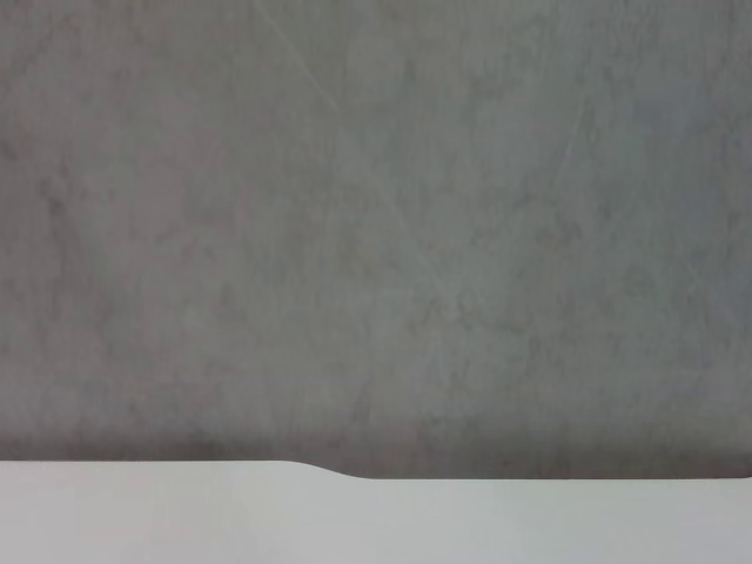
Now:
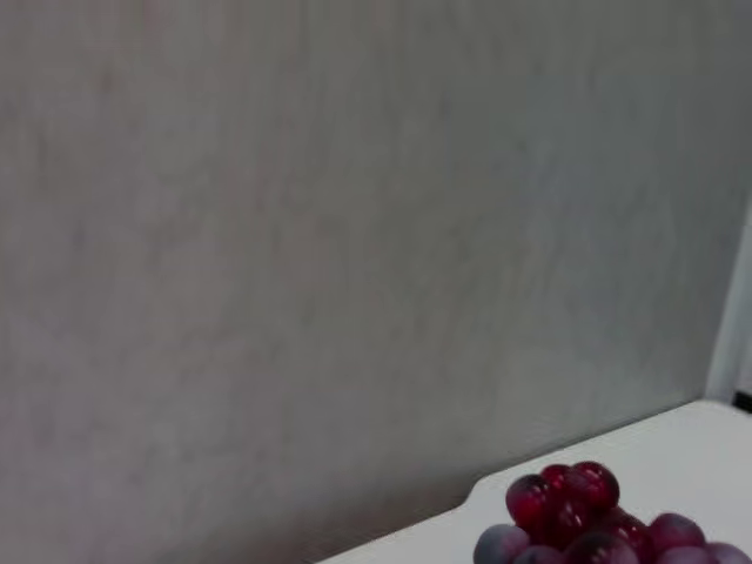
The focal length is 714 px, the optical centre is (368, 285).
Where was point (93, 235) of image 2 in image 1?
[426, 69]
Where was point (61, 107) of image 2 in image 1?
out of view
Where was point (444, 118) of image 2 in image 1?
out of view
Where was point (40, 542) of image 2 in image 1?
[318, 370]
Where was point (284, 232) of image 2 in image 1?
[602, 108]
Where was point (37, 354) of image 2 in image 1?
[355, 175]
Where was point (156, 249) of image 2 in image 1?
[477, 97]
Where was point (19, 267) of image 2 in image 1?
[359, 85]
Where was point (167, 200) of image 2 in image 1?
[497, 48]
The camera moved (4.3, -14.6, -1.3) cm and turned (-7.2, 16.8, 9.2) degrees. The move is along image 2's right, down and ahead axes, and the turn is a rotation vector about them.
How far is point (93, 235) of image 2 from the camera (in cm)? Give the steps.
Same point in image 1: (426, 69)
Lens distortion: small
Without the rotation = (426, 69) rotated by (7.2, -16.8, -9.2) degrees = (166, -31)
Disparity in y = -31 - 235 = -266 px
Pixels from centre = -31 - 285 = -316 px
Depth = (focal length * move down - pixels from centre * move ahead) / disparity = (714 * (-14.6) - (-316) * (-1.3)) / (-266) = (-10424.4 - 410.8) / (-266) = -10835.2 / (-266) = 40.7 cm
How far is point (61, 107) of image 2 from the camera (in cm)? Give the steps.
Same point in image 1: out of view, so can't triangulate
Depth by eye: about 37.9 cm
